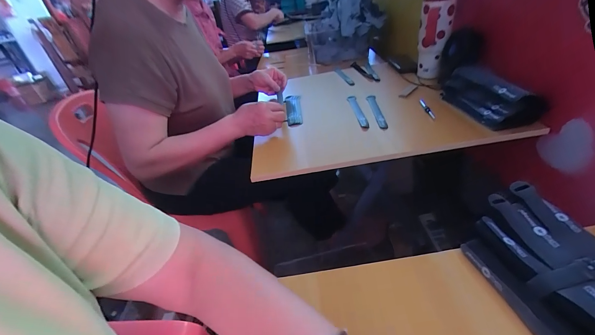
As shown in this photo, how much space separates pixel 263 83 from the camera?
0.907 metres

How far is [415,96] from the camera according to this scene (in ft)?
2.698

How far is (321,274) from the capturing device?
0.384m

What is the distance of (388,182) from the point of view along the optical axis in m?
1.092

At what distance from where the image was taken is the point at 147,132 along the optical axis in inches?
22.84

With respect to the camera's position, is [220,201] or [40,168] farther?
[220,201]

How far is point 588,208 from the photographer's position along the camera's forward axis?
542 millimetres

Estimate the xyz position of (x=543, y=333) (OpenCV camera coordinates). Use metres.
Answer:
(0.254, 0.170, 0.281)

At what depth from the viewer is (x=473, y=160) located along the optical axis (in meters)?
1.103

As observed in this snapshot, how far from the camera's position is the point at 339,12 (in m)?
2.014

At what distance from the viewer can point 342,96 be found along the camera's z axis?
112.5 centimetres

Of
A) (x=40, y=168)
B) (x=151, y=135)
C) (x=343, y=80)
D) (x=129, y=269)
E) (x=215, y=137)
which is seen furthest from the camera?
(x=343, y=80)

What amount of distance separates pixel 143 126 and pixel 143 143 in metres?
0.037

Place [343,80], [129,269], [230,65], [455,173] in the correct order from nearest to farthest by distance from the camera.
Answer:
[129,269]
[343,80]
[455,173]
[230,65]

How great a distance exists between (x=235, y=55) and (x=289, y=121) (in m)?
1.375

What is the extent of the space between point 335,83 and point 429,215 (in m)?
0.653

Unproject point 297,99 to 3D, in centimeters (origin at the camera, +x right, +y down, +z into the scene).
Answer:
(-0.1, -22.6, 90.3)

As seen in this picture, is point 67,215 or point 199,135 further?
point 199,135

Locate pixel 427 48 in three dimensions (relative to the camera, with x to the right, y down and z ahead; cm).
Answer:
(46.9, -42.8, 98.1)

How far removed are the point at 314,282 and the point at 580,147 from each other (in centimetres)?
61.9

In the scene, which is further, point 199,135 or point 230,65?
point 230,65

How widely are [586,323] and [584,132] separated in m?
0.467

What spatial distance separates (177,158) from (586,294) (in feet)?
2.158
